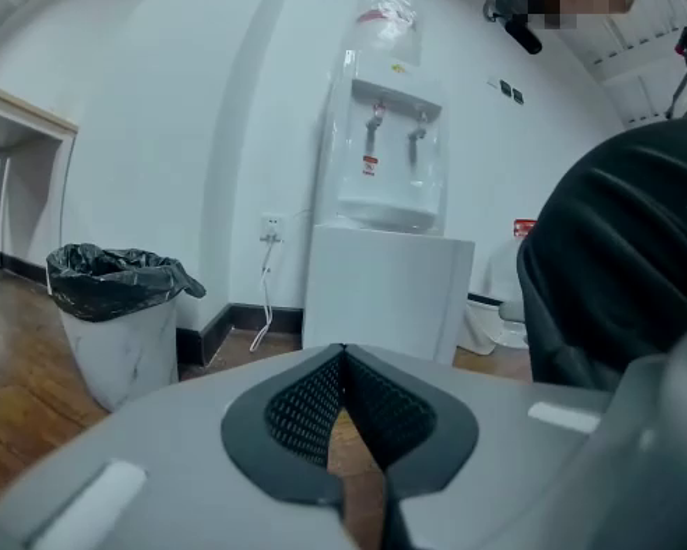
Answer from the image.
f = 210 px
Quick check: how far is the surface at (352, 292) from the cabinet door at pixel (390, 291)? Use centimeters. 8.8
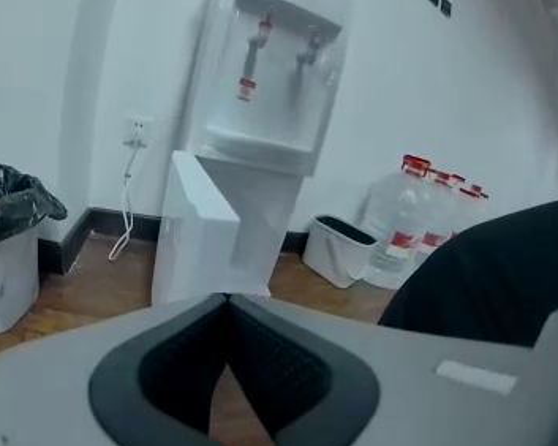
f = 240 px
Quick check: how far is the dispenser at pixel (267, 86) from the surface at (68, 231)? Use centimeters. 64.1
